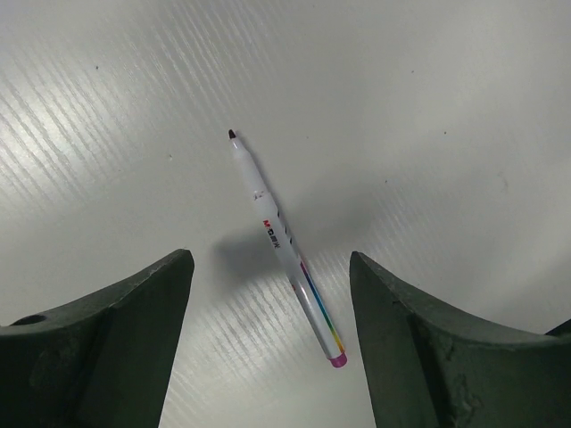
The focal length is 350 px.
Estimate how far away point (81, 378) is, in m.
0.069
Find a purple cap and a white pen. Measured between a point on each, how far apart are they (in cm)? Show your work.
Purple cap: at (340, 361), depth: about 18.3 cm
White pen: at (282, 241), depth: about 16.8 cm
Gap in the image plane: about 7.1 cm
Depth gap = 18.3 - 16.8 = 1.5 cm
Total distance = sqrt(gap in the image plane^2 + depth gap^2) = sqrt(7.1^2 + 1.5^2) = 7.3 cm
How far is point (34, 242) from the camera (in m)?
0.162
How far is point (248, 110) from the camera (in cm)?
15.9
